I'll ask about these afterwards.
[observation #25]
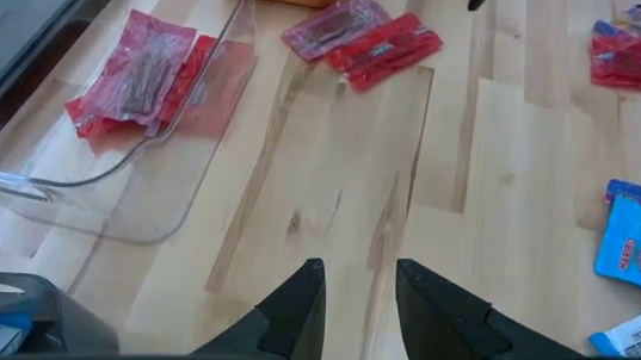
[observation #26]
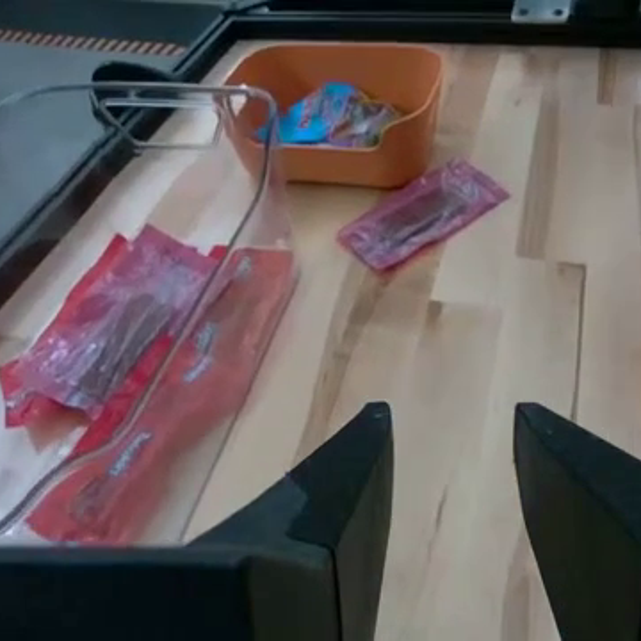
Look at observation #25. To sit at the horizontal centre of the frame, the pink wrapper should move right.
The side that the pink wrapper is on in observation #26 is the right.
